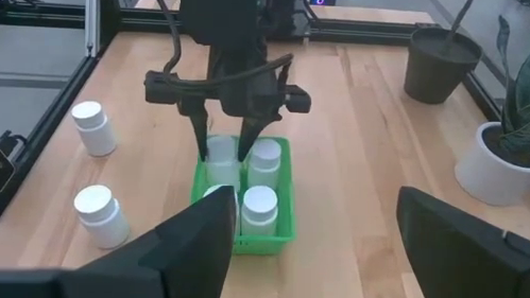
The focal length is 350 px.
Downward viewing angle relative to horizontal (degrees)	46
